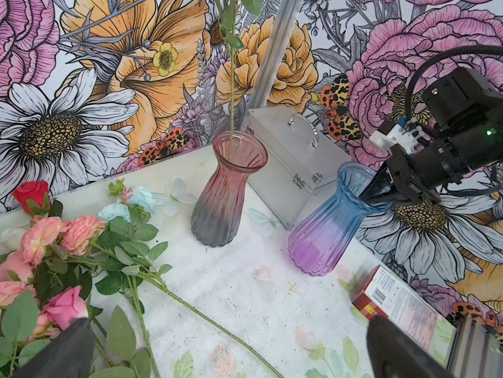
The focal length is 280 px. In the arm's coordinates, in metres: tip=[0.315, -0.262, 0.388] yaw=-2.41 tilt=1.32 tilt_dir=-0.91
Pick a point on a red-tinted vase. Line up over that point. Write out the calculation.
Red-tinted vase: pixel (240, 153)
Where the gripper would land: below the image
Offset right in the image ≈ 0.071 m
Offset up in the image ≈ 0.366 m
Image right, in the arm's axes = (cos(yaw), sin(yaw)) = (cos(-2.41), sin(-2.41)) = (-0.744, -0.668)
Image up, in the arm's axes = (-sin(yaw), cos(yaw)) = (0.668, -0.744)
Move = offset right × image right + offset up × image up = 0.071 × (-0.744, -0.668) + 0.366 × (0.668, -0.744) = (0.192, -0.320) m
Goal = tip + move = (0.315, -0.262) + (0.192, -0.320) = (0.507, -0.582) m
Length of the move = √(0.192² + (-0.320)²) = 0.373 m
Lined up before the move (within 0.02 m)? 0.373 ≥ 0.02, so no
